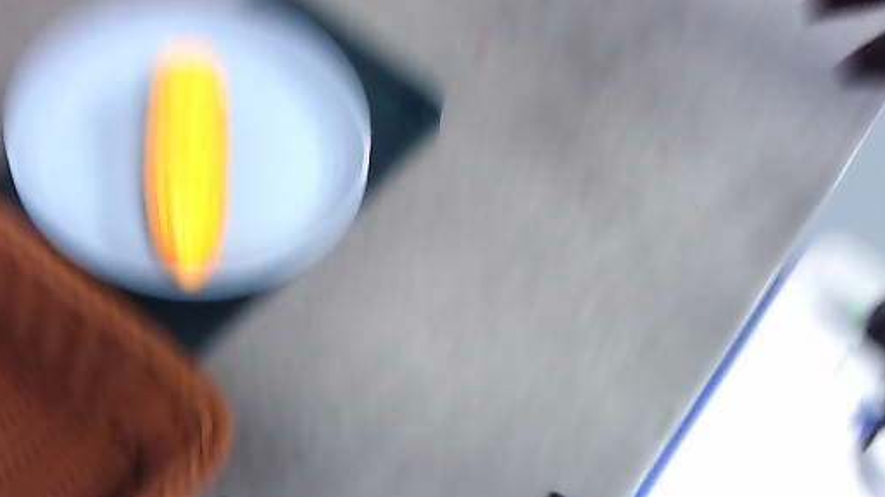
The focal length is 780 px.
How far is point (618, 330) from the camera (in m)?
0.483
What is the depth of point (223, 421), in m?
0.358
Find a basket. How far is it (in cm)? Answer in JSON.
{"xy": [35, 434], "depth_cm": 39.1}
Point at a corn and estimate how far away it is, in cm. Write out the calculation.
Position in the image: (188, 114)
Edge pixels: (144, 165), (226, 165)
Apparent size = 226 − 144 = 82 px
Real size ≈ 4.7 cm
Distance from the camera = focal length × real size ÷ apparent size = 780 × 4.7 ÷ 82 = 44.7 cm
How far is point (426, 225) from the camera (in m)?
0.491
